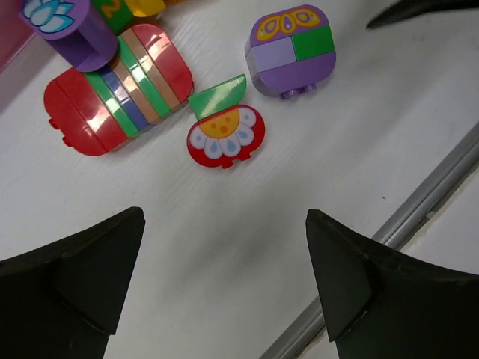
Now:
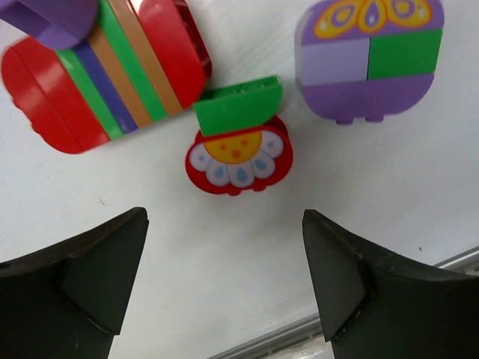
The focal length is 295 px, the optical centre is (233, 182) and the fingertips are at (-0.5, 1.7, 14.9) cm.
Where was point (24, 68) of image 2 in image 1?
[62, 93]
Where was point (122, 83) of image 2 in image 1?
[135, 92]
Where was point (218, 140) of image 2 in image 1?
[208, 121]
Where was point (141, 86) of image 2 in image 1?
[150, 92]
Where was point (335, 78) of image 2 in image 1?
[277, 63]
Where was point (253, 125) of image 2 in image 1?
[231, 104]
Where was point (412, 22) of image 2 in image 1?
[311, 24]
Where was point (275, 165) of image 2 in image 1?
[253, 133]
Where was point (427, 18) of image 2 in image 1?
[318, 20]
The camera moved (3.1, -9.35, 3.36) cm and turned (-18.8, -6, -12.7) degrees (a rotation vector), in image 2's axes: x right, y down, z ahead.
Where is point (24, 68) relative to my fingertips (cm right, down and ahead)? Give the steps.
Same point in image 1: (62, 93)
Lens distortion: small
Without the rotation = (62, 93) rotated by (18.8, 6, 12.7) degrees = (111, -60)
Disparity in y = -60 - 68 = -128 px
Pixels from centre = -60 - 182 = -242 px
Depth = (focal length * move down - pixels from centre * move ahead) / disparity = (295 * (-9.35) - (-242) * 3.36) / (-128) = (-2758.25 - (-813.12)) / (-128) = -1945.13 / (-128) = 15.2 cm
Right of the camera: about -11.0 cm
Down from the camera: about -6.0 cm
From the fingertips = (right, down, depth) - fingertips = (-11.0, -6.0, 15.2) - (-0.5, 1.7, 14.9) = (-10.5, -7.7, 0.3) cm
If I closed now, would that point be between the fingertips? no
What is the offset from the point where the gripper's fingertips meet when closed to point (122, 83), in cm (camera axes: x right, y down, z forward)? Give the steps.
Same point in image 1: (135, 92)
Lens distortion: small
Without the rotation = (135, 92) rotated by (18.8, 6, 12.7) degrees = (191, -46)
Disparity in y = -46 - 83 = -129 px
Pixels from centre = -46 - 182 = -228 px
Depth = (focal length * move down - pixels from centre * move ahead) / disparity = (295 * (-9.35) - (-228) * 3.36) / (-129) = (-2758.25 - (-766.08)) / (-129) = -1992.17 / (-129) = 15.4 cm
Right of the camera = (x - centre x) * depth / focal length = (122 - 233) * 15.4 / 295 = -5.8 cm
Down from the camera = (y - centre y) * depth / focal length = (83 - 182) * 15.4 / 295 = -5.2 cm
From the fingertips = (right, down, depth) - fingertips = (-5.8, -5.2, 15.4) - (-0.5, 1.7, 14.9) = (-5.3, -6.9, 0.5) cm
If I closed now, would that point be between the fingertips? no
